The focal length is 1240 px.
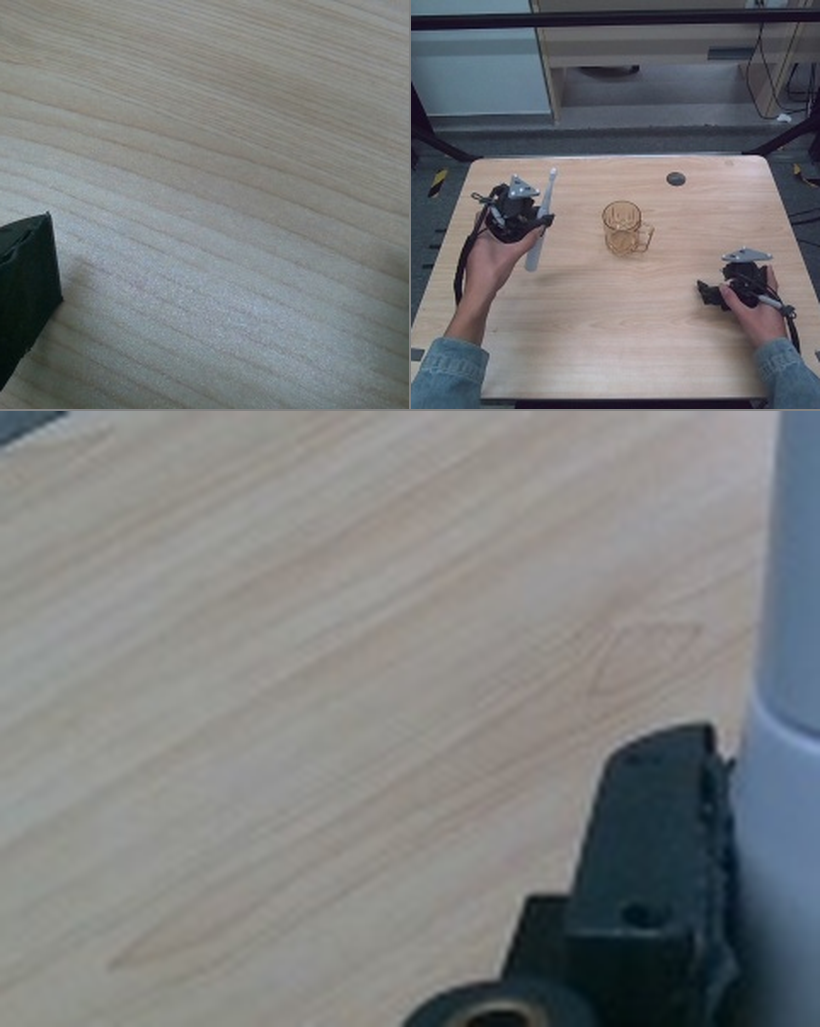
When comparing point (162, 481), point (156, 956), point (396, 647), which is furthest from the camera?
point (162, 481)

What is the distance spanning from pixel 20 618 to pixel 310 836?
0.385 feet

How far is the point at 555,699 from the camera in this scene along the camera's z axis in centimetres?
30.2

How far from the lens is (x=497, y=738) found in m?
0.301

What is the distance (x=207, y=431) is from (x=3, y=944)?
6.29 inches

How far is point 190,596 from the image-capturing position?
357mm

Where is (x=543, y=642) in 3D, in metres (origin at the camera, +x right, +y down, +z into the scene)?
(0.034, -0.019, 0.312)

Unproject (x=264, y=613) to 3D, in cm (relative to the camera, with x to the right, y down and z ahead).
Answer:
(-3.5, -2.7, 34.6)

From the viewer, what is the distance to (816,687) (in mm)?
82

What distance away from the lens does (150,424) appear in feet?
1.310

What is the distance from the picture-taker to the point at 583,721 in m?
0.296

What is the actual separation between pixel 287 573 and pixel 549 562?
0.072 m

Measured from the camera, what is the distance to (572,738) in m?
0.294

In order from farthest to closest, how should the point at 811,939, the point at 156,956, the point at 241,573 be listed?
the point at 241,573 > the point at 156,956 > the point at 811,939

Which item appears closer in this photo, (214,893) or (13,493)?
(214,893)

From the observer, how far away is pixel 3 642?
36.9 cm

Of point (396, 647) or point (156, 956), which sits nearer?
point (156, 956)

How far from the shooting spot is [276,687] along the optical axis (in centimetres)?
33.1

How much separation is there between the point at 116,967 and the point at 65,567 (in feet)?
0.413

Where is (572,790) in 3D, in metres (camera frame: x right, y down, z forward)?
(0.038, 0.017, 0.287)

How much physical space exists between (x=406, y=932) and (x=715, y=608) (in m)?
0.108

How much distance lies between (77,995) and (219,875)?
0.039 meters
